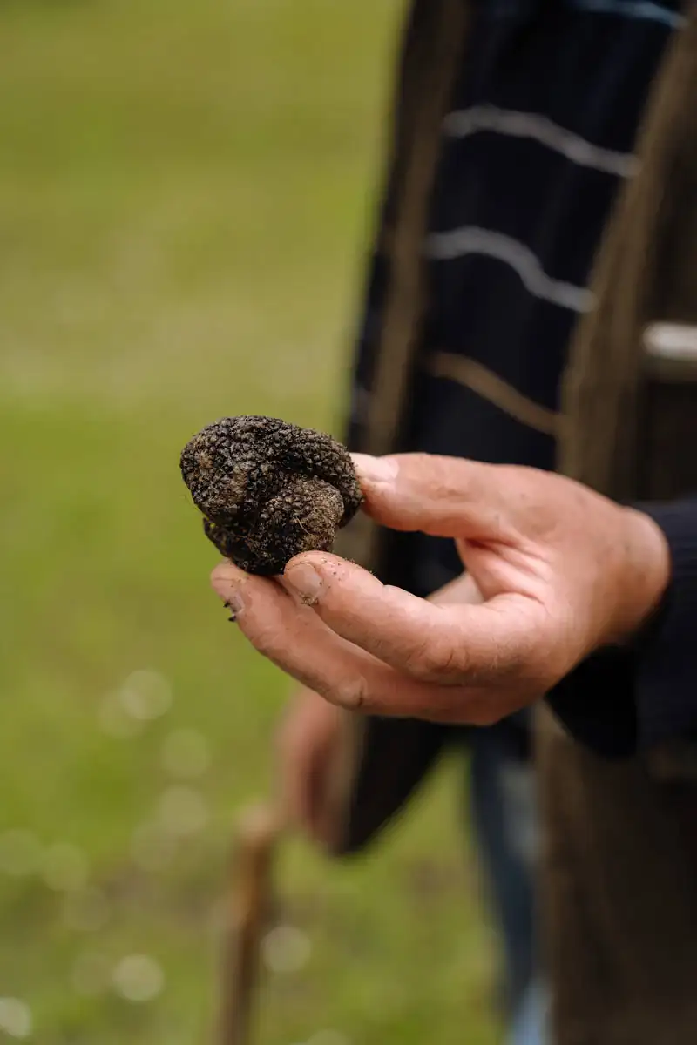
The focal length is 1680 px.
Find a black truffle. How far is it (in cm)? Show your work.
Location: (268, 489)
Edge pixels: (181, 464), (352, 514)
Apparent size = √((352 − 181)² + (514 − 464)²) = 178 px
Physical size ≈ 5.6 cm
Distance from the camera = focal length × physical size / apparent size = 1680 × 5.6 / 178 = 52.9 cm
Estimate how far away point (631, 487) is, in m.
0.658
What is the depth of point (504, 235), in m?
0.742
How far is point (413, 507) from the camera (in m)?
0.513
